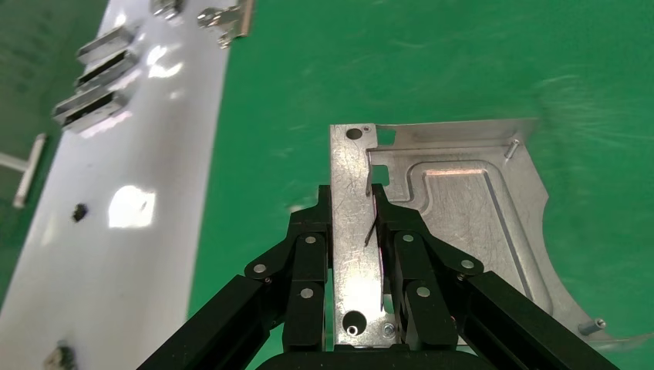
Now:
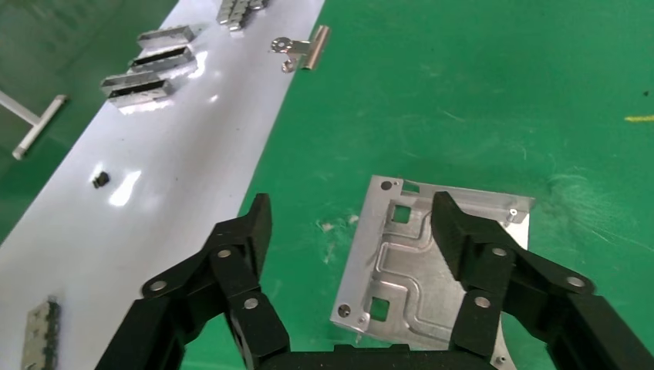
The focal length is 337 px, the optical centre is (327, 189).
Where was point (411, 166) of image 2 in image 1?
[377, 114]
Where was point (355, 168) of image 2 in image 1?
[316, 134]
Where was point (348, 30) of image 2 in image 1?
out of view
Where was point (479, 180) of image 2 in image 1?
[452, 112]
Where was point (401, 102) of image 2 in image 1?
[351, 45]
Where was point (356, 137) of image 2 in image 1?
[310, 99]
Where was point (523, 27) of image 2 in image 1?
out of view
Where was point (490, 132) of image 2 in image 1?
[456, 52]
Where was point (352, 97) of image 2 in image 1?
[298, 55]
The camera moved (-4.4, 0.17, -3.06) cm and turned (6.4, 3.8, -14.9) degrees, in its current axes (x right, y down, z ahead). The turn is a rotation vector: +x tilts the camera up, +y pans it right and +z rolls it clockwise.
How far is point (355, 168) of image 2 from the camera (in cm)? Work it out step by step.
Match in image 1: (316, 134)
Lens distortion: small
With the camera's turn undone = (316, 134) rotated by (-6.4, -3.8, 14.9) degrees = (304, 168)
Disparity in x = 304 - 355 = -51 px
Pixels from centre = 304 - 327 = -23 px
Depth = (focal length · move right - pixels from centre · move ahead) / disparity = (337 · (-4.4) - (-23) · (-3.06)) / (-51) = (-1482.8 - 70.38) / (-51) = -1553.18 / (-51) = 30.5 cm
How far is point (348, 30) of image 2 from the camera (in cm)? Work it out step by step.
Match in image 1: out of view, so can't triangulate
Depth by eye ≈ 39.8 cm
